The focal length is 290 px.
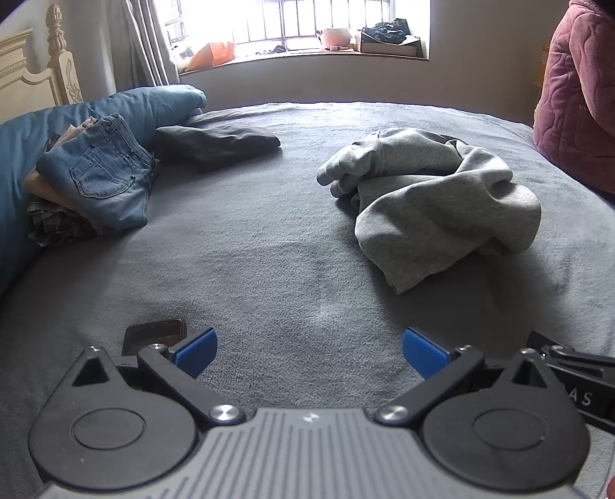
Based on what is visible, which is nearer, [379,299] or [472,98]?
[379,299]

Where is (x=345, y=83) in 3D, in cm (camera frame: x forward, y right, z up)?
(135.9, 18.7, 98.2)

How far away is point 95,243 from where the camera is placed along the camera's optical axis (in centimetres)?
37.2

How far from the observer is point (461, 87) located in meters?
1.255

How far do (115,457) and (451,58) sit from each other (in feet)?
5.962

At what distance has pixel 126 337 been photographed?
0.243 m

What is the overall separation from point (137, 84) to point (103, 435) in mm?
1678

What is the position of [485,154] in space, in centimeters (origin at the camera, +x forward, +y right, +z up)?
(30.5, 22.5, 14.0)

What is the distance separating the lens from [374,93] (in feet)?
4.512

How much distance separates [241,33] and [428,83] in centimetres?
150.9

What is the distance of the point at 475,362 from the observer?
0.080 metres

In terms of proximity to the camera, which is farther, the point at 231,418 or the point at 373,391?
the point at 373,391

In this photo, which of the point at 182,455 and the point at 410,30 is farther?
the point at 410,30

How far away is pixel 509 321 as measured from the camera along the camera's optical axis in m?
0.234

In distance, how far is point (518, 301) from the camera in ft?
0.820

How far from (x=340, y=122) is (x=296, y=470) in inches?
28.62

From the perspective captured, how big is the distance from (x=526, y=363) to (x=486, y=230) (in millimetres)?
194

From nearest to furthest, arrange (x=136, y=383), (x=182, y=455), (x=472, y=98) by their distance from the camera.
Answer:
(x=182, y=455), (x=136, y=383), (x=472, y=98)

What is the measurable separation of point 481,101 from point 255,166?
5.083 feet

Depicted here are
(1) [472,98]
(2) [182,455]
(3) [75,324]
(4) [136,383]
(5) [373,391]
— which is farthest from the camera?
(1) [472,98]

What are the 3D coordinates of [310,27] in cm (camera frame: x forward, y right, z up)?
(165.3, -0.8, 178.8)

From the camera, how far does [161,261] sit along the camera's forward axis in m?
0.324

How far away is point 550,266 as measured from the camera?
0.922 ft
